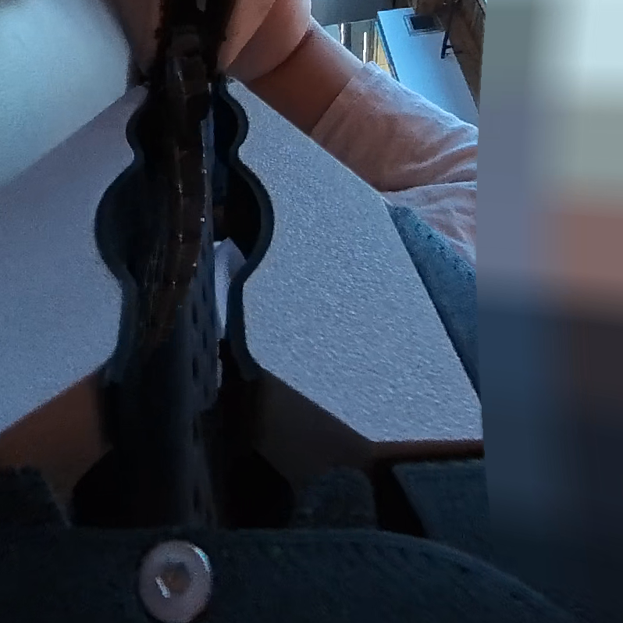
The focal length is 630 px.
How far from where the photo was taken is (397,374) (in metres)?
0.078

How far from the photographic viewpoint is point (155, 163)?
130 mm

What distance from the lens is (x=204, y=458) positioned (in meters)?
0.247

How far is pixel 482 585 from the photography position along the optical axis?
61 mm

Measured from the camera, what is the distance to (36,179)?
9.3 centimetres

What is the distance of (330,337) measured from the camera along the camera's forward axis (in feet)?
0.262

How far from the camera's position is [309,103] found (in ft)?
1.498
